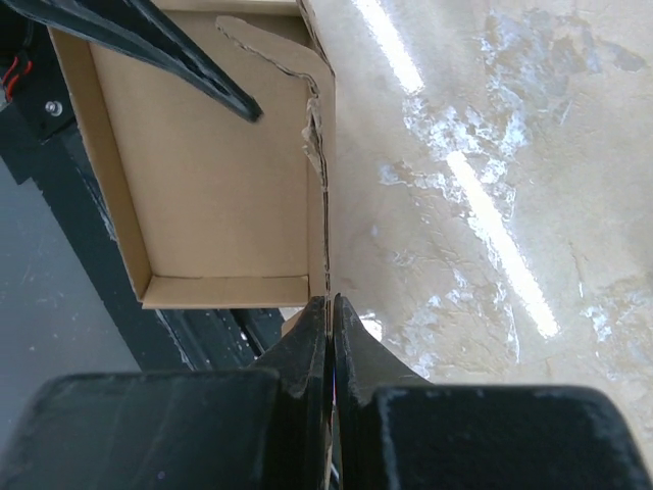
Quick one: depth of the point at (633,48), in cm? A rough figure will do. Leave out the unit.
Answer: 28
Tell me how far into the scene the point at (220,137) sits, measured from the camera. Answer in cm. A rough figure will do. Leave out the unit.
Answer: 25
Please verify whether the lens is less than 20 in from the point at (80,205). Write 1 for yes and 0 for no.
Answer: 1
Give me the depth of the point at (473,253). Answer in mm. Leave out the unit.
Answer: 322
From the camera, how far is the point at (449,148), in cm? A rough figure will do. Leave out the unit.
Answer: 32
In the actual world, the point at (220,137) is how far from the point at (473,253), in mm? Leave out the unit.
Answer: 210
